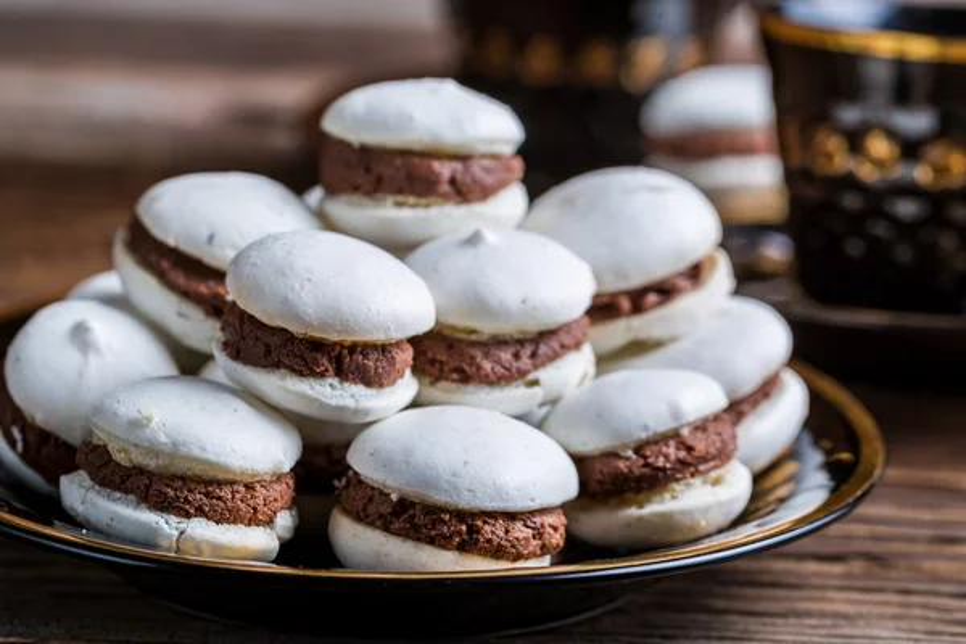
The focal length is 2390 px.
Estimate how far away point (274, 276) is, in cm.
44.6
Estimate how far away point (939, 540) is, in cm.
52.9
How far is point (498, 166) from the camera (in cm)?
49.6
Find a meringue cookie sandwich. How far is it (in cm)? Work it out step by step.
Pixel: (451, 493)
Endpoints: (338, 503), (577, 483)
Apparent size = sqrt((577 - 338)**2 + (503 - 483)**2) = 240 px
Actual size ~ 4.4 cm
Depth = focal length * actual size / apparent size = 2390 * 4.4 / 240 = 43.8 cm
